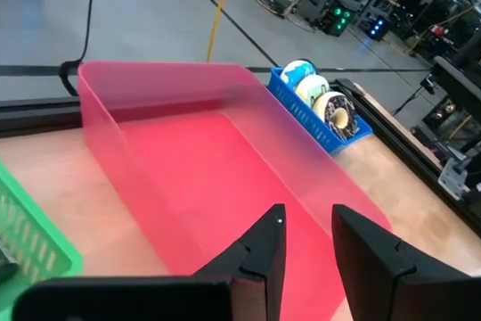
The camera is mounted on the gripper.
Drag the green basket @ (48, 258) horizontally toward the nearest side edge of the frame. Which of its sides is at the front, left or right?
Left
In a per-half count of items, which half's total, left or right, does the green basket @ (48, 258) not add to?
Right
